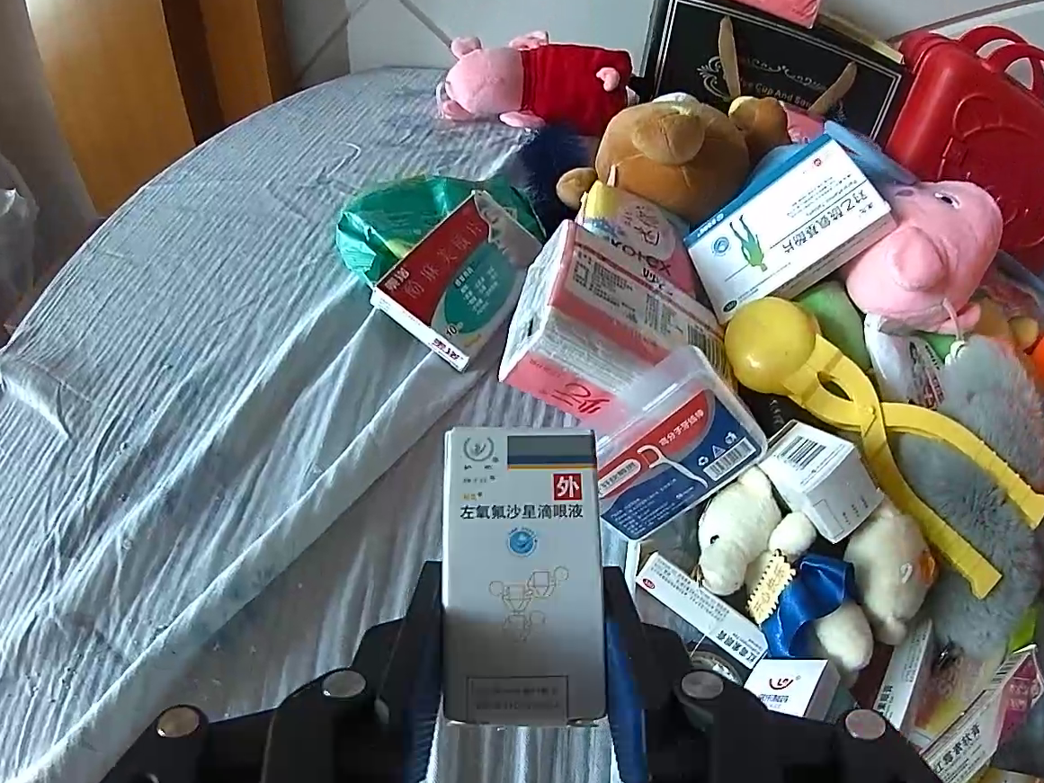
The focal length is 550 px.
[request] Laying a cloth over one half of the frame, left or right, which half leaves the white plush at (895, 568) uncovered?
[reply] left
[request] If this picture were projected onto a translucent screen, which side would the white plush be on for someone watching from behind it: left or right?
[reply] left
